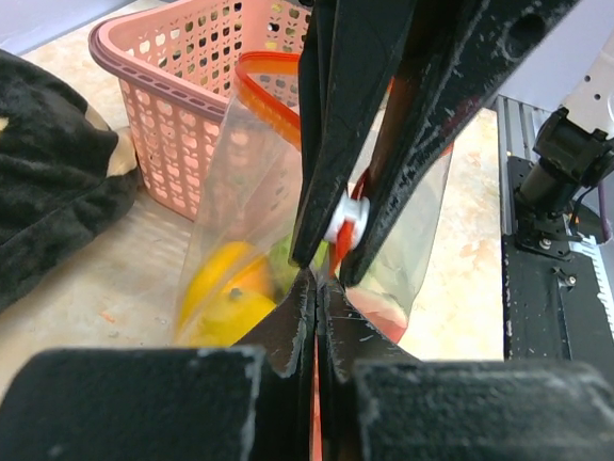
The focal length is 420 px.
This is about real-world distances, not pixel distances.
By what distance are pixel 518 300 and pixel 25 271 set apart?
0.462 m

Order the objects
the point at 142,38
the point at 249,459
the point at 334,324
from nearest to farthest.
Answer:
the point at 249,459, the point at 334,324, the point at 142,38

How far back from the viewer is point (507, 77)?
0.093m

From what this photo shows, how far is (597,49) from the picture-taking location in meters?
0.683

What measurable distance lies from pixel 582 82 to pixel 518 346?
287mm

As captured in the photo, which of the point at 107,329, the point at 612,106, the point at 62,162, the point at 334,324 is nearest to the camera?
the point at 334,324

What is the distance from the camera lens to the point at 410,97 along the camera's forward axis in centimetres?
10.1

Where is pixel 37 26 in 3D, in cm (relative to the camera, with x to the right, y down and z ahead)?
(-41.3, -31.4, 63.7)

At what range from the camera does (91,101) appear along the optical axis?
1.787ft

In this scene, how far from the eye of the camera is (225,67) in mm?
520

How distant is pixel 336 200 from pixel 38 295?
0.348 metres

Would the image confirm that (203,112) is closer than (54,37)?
Yes

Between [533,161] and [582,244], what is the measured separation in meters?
0.177

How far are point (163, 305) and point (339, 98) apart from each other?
32.2cm

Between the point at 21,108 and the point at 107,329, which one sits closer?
the point at 21,108

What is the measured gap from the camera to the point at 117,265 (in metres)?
0.392

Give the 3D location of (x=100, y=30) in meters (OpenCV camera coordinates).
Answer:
(-0.162, -0.157, 0.326)

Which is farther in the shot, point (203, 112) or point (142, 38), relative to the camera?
point (142, 38)

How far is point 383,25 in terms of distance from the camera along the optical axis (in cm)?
8.9

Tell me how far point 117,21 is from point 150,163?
123mm

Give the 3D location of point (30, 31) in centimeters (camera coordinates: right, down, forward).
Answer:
(-41.8, -30.0, 62.6)

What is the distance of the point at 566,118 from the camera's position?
1.501 feet

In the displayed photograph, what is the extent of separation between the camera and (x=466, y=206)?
21.43 inches
